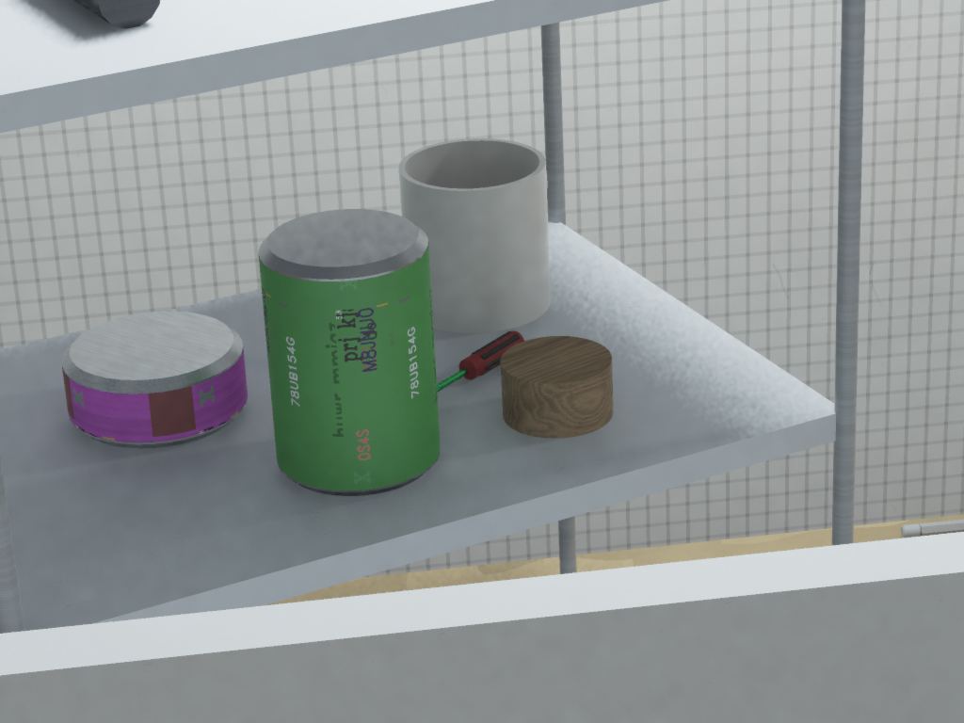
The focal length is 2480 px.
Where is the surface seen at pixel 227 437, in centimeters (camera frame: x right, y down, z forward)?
(-11.8, 3.5, 115.4)

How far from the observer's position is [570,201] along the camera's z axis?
1704 millimetres

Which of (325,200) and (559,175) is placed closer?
(559,175)

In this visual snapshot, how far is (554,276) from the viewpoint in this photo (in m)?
1.308

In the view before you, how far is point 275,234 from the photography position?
3.559 ft

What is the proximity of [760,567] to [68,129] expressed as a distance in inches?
42.27

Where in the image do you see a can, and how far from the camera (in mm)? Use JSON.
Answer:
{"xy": [350, 350], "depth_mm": 1062}

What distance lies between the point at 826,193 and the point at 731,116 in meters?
0.092

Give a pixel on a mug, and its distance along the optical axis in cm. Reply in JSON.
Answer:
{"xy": [481, 231], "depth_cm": 122.4}

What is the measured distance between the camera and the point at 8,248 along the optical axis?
166.4 centimetres

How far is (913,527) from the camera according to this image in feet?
4.996

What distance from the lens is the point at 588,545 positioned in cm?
182.0

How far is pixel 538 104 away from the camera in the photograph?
1.671 meters

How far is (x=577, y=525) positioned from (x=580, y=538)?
1.1cm

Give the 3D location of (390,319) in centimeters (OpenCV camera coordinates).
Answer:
(-3.9, -1.8, 106.2)

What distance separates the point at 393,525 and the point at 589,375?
125 mm

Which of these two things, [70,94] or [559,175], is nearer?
[70,94]

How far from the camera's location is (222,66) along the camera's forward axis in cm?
94.3

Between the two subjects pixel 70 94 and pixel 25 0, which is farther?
pixel 25 0
